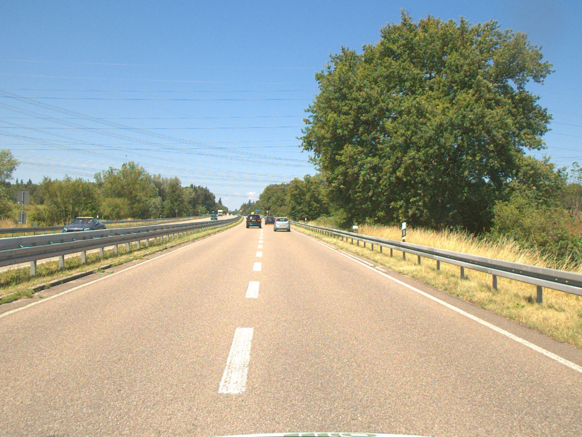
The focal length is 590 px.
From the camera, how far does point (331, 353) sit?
664 centimetres

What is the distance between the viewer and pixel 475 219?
148 ft

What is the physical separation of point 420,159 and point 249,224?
38.3m

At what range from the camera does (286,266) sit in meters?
18.8

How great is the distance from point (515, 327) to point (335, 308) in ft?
9.70

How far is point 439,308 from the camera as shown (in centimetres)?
1007

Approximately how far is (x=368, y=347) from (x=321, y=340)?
67 centimetres

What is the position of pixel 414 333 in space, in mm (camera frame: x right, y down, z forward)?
(1682, 1492, 7968)

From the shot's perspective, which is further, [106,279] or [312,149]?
[312,149]

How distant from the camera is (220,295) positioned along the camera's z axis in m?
11.7

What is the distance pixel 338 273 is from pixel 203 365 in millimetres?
10428

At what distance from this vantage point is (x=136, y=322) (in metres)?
8.54

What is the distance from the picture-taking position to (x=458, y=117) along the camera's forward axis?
116 ft

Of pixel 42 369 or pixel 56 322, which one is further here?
pixel 56 322

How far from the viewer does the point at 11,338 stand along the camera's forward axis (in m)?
7.37

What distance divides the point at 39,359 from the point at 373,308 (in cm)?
542

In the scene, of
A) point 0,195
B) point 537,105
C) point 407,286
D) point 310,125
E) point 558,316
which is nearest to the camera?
point 558,316

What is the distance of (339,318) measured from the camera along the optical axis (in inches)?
357

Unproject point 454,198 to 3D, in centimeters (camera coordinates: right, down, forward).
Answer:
(1198, -138, 4293)

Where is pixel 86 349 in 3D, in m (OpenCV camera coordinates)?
(-2.34, 1.43, 6.76)

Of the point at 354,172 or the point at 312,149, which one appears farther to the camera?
the point at 312,149

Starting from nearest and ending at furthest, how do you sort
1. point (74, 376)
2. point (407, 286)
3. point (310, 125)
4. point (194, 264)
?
1. point (74, 376)
2. point (407, 286)
3. point (194, 264)
4. point (310, 125)

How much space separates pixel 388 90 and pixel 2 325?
37163 millimetres
